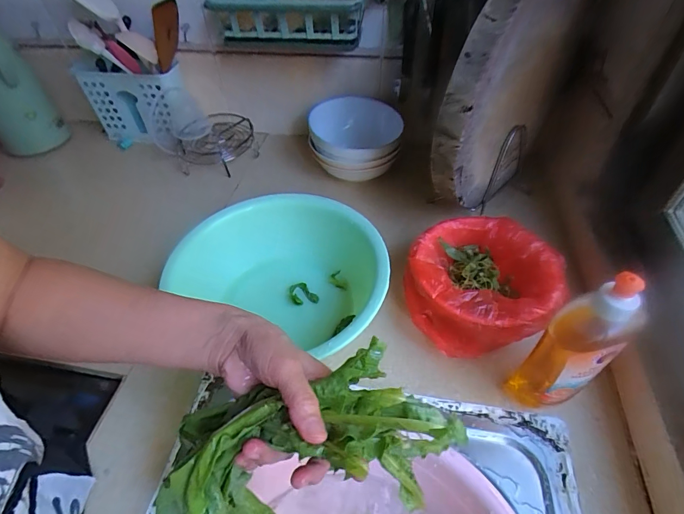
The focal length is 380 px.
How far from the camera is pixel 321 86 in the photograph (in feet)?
2.647

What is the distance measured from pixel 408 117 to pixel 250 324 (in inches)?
24.60

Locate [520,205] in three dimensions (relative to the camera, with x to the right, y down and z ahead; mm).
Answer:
(332, -96, 708)

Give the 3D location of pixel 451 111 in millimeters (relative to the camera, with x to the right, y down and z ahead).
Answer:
(130, -173, 452)

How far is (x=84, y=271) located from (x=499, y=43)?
47.6 centimetres

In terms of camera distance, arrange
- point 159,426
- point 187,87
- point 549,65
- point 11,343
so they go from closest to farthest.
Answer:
point 11,343 < point 159,426 < point 549,65 < point 187,87

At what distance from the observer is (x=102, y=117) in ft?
2.721

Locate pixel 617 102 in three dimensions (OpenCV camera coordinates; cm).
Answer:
(36.9, -20.7, 50.8)

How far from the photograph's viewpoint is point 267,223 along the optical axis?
55.7 centimetres

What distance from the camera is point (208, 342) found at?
301mm

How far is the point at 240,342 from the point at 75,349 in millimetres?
149

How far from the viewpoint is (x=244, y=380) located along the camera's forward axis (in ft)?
0.962

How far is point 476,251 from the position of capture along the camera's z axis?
53.7 cm

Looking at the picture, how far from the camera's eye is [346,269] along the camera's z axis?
551 millimetres

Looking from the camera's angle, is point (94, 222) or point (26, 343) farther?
point (94, 222)

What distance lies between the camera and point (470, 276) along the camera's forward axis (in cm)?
49.5

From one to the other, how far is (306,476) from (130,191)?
0.875m

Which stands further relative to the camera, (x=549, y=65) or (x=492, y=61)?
(x=549, y=65)

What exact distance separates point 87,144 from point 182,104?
0.285 metres

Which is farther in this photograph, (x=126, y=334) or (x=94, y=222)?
(x=94, y=222)

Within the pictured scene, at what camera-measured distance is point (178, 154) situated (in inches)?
31.40

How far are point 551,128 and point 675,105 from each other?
0.526ft

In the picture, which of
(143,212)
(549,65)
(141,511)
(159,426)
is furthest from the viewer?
(143,212)
